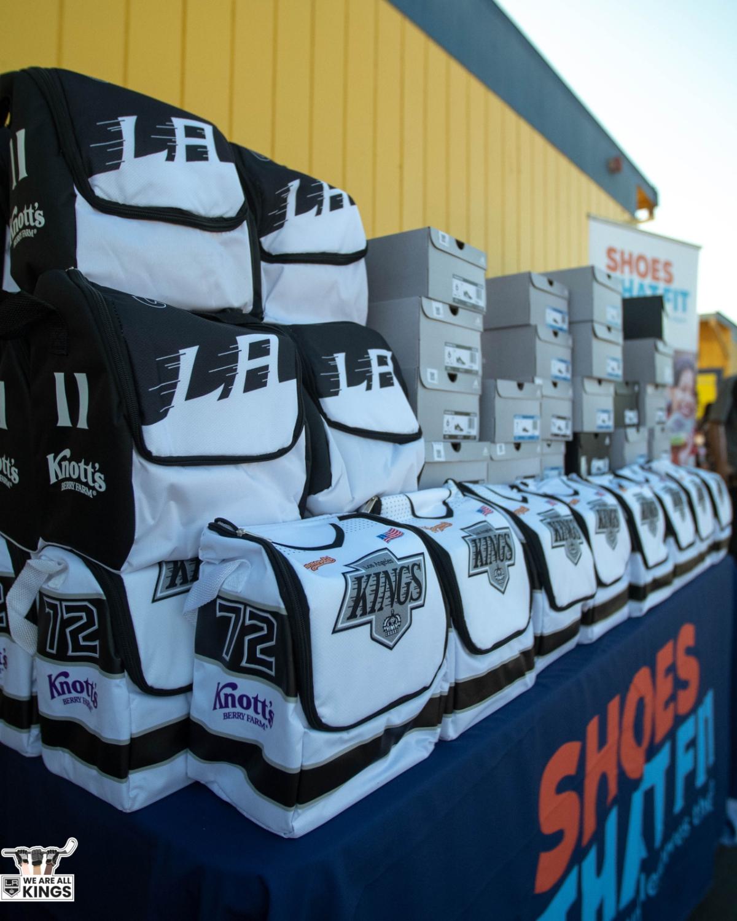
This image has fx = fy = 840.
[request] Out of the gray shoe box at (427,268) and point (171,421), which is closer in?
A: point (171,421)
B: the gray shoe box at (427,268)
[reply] A: point (171,421)
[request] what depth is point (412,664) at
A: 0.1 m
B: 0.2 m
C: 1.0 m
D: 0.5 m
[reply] C: 1.0 m
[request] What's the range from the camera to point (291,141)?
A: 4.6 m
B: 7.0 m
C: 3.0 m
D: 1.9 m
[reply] D: 1.9 m
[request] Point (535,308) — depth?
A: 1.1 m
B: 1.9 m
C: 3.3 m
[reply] B: 1.9 m
